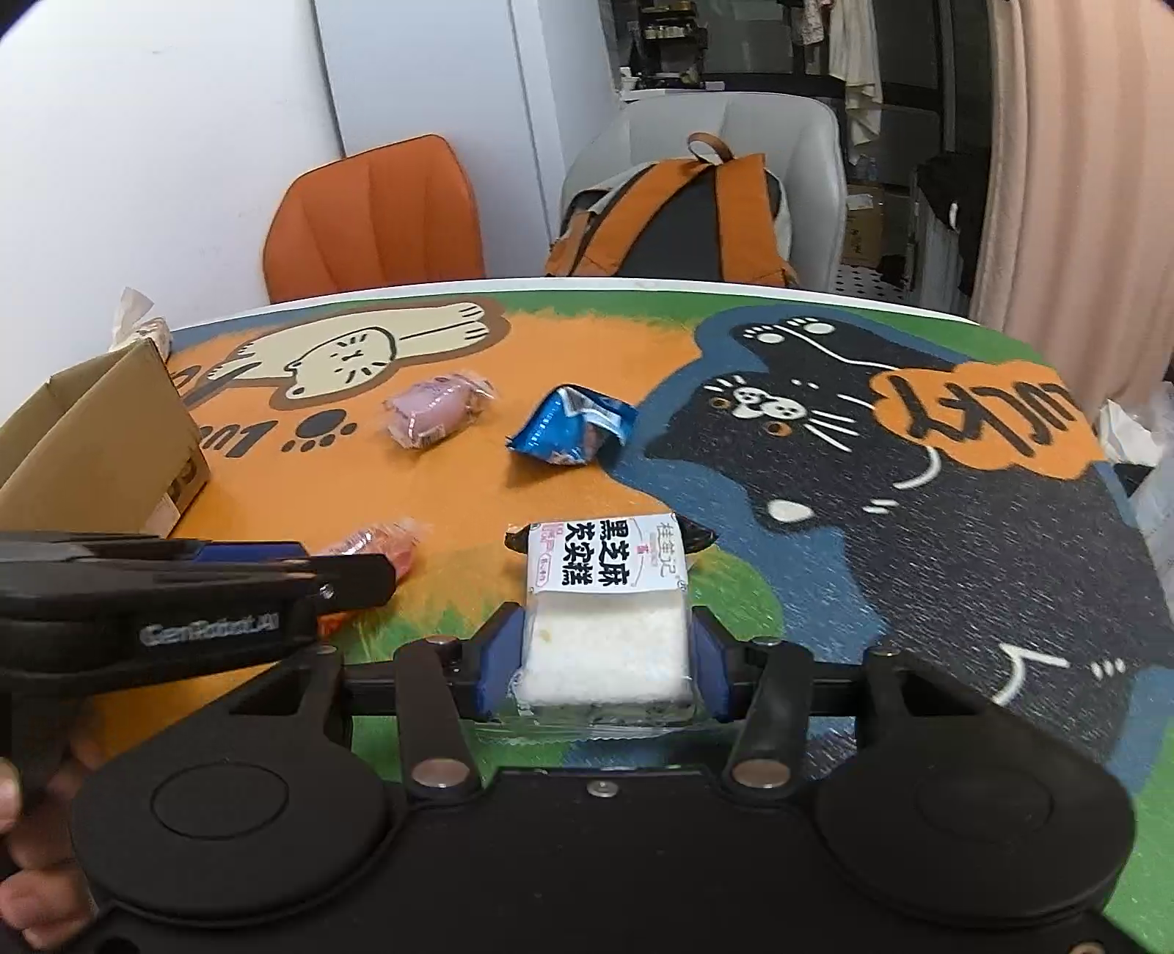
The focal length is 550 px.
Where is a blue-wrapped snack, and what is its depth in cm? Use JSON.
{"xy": [572, 422], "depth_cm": 23.5}
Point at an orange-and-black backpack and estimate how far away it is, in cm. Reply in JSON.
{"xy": [698, 216], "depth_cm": 63.3}
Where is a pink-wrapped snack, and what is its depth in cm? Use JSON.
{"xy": [442, 405], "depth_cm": 26.3}
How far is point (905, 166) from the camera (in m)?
2.298
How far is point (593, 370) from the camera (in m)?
0.317
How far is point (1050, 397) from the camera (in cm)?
24.9
